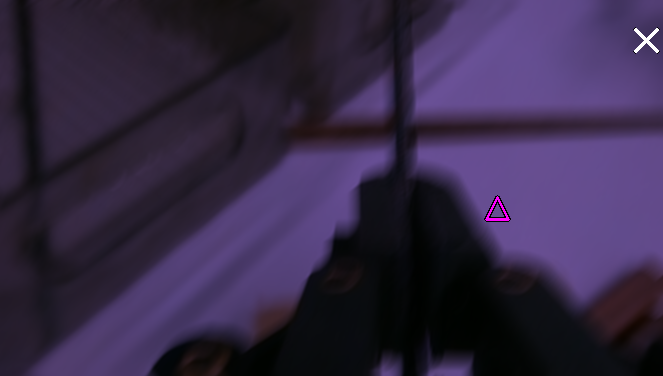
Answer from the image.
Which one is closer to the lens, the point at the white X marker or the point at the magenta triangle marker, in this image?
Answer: the point at the magenta triangle marker
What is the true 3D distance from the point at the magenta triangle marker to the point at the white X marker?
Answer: 0.232 m
